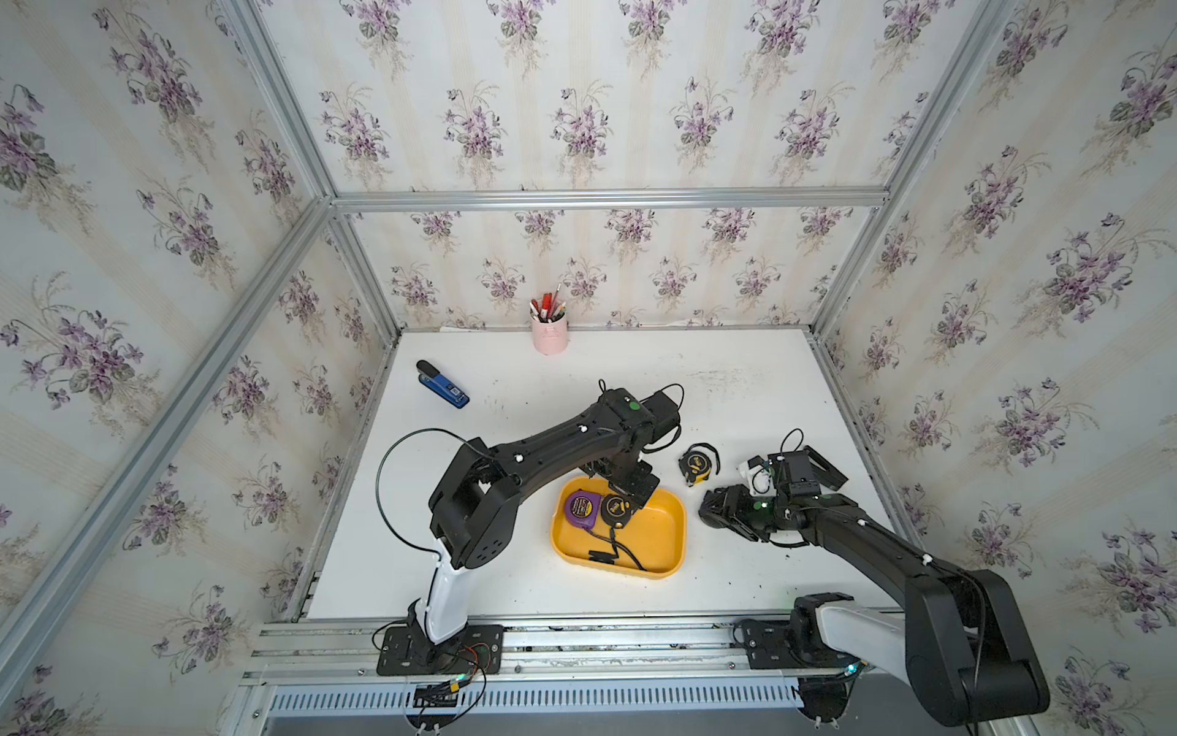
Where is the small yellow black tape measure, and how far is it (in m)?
(695, 465), 0.938 m
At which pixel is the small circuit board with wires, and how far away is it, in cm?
(444, 695), 72.7 cm
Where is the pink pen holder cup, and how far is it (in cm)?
(548, 338), 112.1 cm
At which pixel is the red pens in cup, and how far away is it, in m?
(547, 310), 1.134 m
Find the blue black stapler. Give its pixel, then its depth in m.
(430, 377), 1.070 m
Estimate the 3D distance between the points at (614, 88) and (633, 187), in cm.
19.8
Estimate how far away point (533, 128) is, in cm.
88.1
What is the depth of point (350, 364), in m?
1.075
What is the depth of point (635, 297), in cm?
119.5
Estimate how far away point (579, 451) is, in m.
0.555
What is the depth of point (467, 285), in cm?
116.6
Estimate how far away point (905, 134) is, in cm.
89.1
